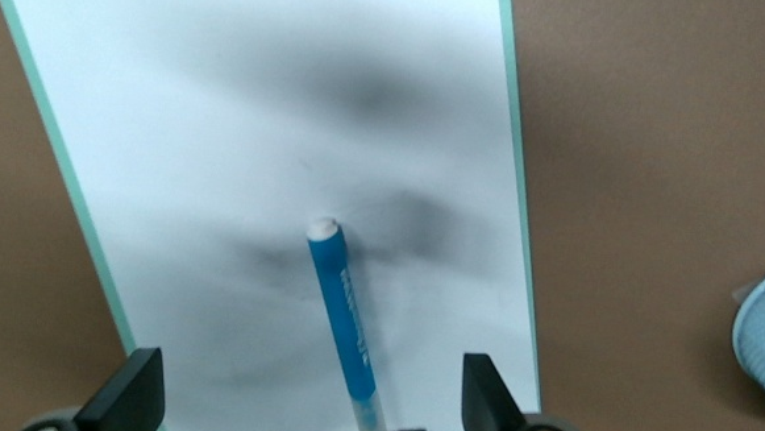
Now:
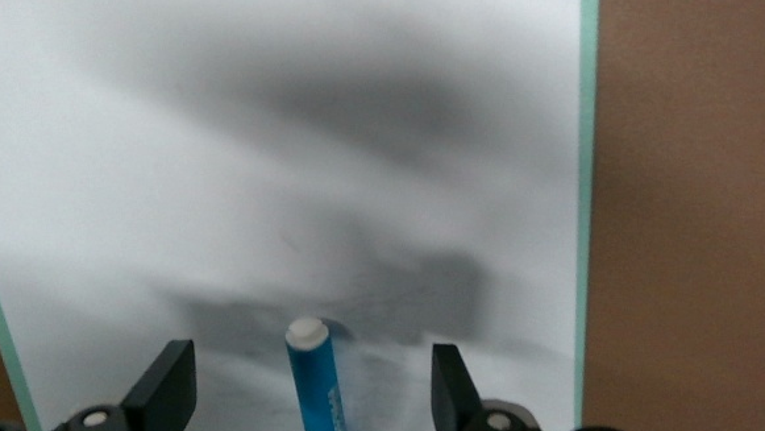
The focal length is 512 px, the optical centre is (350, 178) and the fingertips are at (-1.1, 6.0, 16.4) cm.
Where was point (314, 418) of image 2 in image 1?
[330, 292]
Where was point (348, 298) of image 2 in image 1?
[350, 203]
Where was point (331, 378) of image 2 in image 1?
[342, 263]
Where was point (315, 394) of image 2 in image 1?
[330, 275]
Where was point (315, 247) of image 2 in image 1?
[323, 165]
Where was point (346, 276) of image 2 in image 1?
[348, 187]
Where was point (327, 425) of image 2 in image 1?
[341, 298]
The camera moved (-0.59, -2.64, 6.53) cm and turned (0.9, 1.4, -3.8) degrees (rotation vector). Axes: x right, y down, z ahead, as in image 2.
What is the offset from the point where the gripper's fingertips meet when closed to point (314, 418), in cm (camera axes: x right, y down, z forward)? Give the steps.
Same point in image 1: (330, 292)
Lens distortion: small
With the camera's turn undone = (330, 292) rotated by (-0.9, -1.4, 3.8) degrees = (310, 299)
Parallax in y = 299 − 418 = -119 px
Pixels from centre = 299 − 178 = 121 px
Depth = (focal length × move down − pixels from centre × move ahead) / parallax = (512 × (-2.64) − 121 × 6.53) / (-119) = (-1351.68 − 790.13) / (-119) = -2141.81 / (-119) = 18.0 cm
Right of the camera = (x − centre x) × depth / focal length = (314 − 350) × 18.0 / 512 = -1.3 cm
Down from the camera = (y − centre y) × depth / focal length = (418 − 178) × 18.0 / 512 = 8.4 cm
Offset = (right, down, depth) − fingertips = (-1.3, 8.4, 18.0) − (-1.1, 6.0, 16.4) = (-0.2, 2.4, 1.6) cm
Between the fingers? no
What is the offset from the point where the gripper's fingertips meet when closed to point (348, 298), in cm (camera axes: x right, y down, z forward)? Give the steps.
Same point in image 1: (350, 203)
Lens distortion: small
With the camera's turn undone = (350, 203) rotated by (-0.9, -1.4, 3.8) degrees = (336, 211)
Parallax in y = 211 − 298 = -87 px
Pixels from centre = 211 − 178 = 33 px
Depth = (focal length × move down − pixels from centre × move ahead) / parallax = (512 × (-2.64) − 33 × 6.53) / (-87) = (-1351.68 − 215.49) / (-87) = -1567.17 / (-87) = 18.0 cm
Right of the camera = (x − centre x) × depth / focal length = (348 − 350) × 18.0 / 512 = -0.1 cm
Down from the camera = (y − centre y) × depth / focal length = (298 − 178) × 18.0 / 512 = 4.2 cm
Offset = (right, down, depth) − fingertips = (-0.1, 4.2, 18.0) − (-1.1, 6.0, 16.4) = (1.0, -1.8, 1.6) cm
Between the fingers? no
